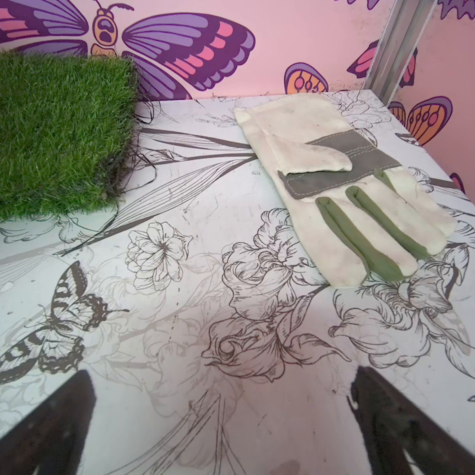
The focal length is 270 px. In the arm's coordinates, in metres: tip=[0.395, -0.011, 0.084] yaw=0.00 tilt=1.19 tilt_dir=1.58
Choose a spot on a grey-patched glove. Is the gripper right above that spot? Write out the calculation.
Grey-patched glove: pixel (356, 185)
Spot straight below the gripper: (226, 424)
Offset right in the image ≈ 0.122 m
Offset up in the image ≈ 0.174 m
Image right, in the arm's axes = (cos(yaw), sin(yaw)) = (cos(0.00), sin(0.00)) = (1.000, 0.000)
Image up, in the arm's axes = (-sin(yaw), cos(yaw)) = (0.000, 1.000)
Move = offset right × image right + offset up × image up = 0.122 × (1.000, 0.000) + 0.174 × (0.000, 1.000) = (0.122, 0.174) m
New position = tip + move = (0.395, -0.011) + (0.122, 0.174) = (0.517, 0.163) m
Length of the move = √(0.122² + 0.174²) = 0.213 m
Lined up (within 0.02 m)? 0.213 ≥ 0.02, so no
